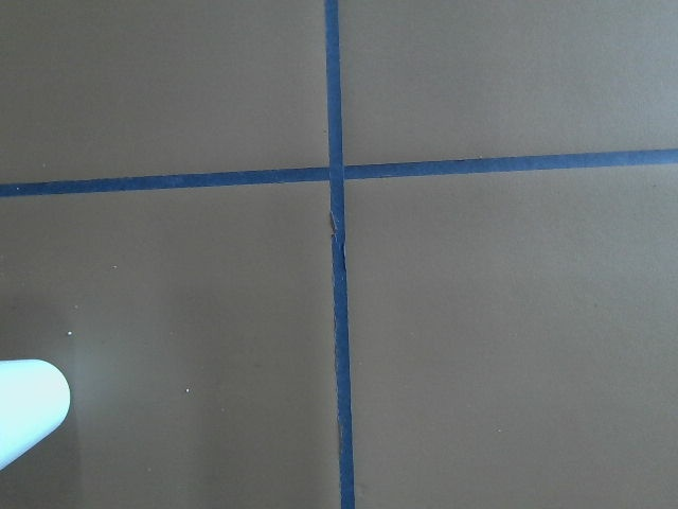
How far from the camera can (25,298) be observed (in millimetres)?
373

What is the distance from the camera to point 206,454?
36.2 cm

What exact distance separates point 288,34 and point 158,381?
276 mm

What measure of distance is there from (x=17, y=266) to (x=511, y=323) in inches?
14.64

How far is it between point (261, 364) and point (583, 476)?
24.2cm

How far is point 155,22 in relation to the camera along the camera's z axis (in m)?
0.371

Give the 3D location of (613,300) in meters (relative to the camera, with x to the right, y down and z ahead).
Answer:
(0.193, 0.034, 0.346)

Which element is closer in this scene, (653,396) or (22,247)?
(653,396)

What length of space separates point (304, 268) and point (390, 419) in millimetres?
125

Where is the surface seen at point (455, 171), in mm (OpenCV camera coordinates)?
(83, -59, 355)

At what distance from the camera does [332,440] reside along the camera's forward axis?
35.6 centimetres

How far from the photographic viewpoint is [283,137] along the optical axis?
0.363 metres

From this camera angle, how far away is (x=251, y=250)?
0.363m

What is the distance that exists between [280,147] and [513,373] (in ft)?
0.771

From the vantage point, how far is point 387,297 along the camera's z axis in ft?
1.168

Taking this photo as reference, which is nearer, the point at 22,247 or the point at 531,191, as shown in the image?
the point at 531,191

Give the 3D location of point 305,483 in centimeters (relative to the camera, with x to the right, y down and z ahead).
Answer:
(-2.5, 16.8, 35.7)

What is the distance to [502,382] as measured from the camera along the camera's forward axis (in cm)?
35.0

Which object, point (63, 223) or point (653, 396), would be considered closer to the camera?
point (653, 396)

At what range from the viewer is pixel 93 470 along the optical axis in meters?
0.367

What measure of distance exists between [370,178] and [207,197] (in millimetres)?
122
